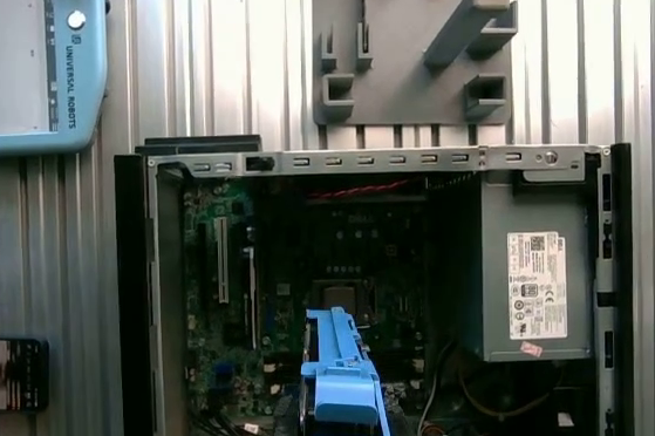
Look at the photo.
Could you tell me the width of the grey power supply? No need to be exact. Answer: about 11 cm
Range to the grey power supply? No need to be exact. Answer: about 33 cm
